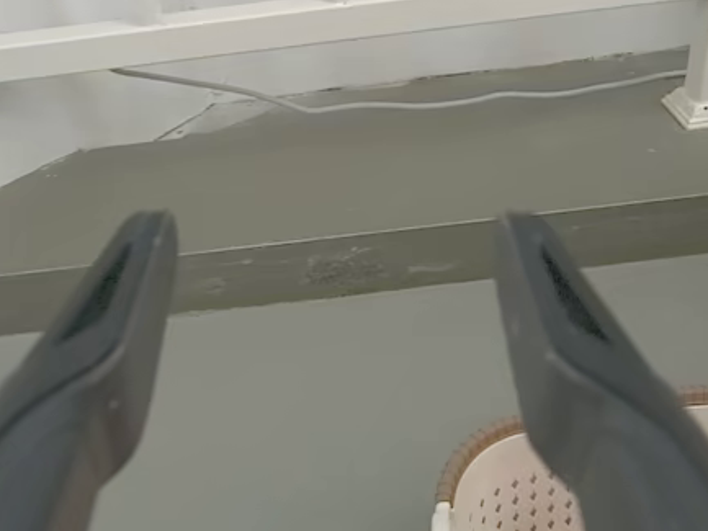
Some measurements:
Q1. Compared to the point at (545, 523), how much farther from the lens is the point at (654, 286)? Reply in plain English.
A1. How much farther the point at (654, 286) is than the point at (545, 523) from the camera: 245 millimetres.

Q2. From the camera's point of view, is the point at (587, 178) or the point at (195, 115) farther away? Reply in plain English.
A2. Measured from the camera, the farther of the point at (195, 115) and the point at (587, 178) is the point at (195, 115).

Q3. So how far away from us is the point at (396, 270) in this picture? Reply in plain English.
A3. In camera coordinates, the point at (396, 270) has a depth of 807 millimetres.

